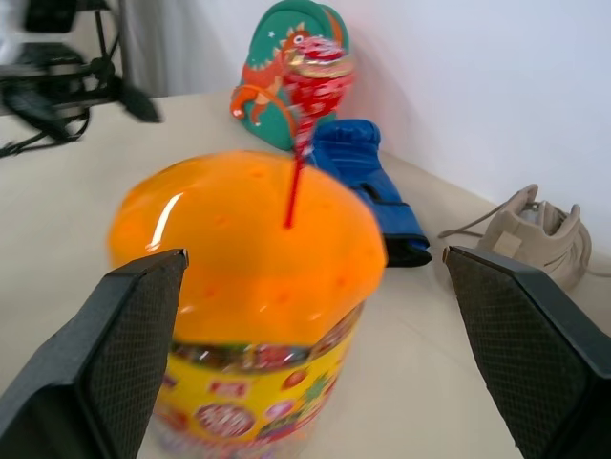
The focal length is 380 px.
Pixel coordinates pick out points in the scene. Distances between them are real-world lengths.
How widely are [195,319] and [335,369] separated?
0.318 feet

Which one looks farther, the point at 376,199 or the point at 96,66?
the point at 376,199

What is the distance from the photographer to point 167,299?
0.289ft

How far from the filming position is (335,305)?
0.162 m

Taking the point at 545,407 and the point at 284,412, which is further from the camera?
the point at 284,412

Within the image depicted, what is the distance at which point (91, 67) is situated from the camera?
298mm

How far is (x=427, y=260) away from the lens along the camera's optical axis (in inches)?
19.28

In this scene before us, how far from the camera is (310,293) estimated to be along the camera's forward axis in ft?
0.511

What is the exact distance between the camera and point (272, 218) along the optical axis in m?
0.168

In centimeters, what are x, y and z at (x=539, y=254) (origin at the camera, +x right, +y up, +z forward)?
(25.2, -2.8, 38.8)

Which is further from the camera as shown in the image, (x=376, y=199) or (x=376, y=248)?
(x=376, y=199)

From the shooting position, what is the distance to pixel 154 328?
3.12 inches

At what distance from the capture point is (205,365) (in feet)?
0.546

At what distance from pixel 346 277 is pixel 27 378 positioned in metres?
0.127

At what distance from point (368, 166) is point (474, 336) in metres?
0.555

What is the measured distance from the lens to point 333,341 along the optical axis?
183 millimetres

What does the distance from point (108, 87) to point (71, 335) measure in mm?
302

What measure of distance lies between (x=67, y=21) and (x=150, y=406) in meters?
0.309

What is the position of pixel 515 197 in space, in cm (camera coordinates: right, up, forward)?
(25.3, 3.6, 43.6)

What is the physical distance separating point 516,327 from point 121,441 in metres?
0.075

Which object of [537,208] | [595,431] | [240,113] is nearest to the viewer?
[595,431]

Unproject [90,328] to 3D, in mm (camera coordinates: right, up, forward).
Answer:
(-34, -17, 62)

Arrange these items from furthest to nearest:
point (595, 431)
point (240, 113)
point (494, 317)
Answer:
point (240, 113)
point (494, 317)
point (595, 431)
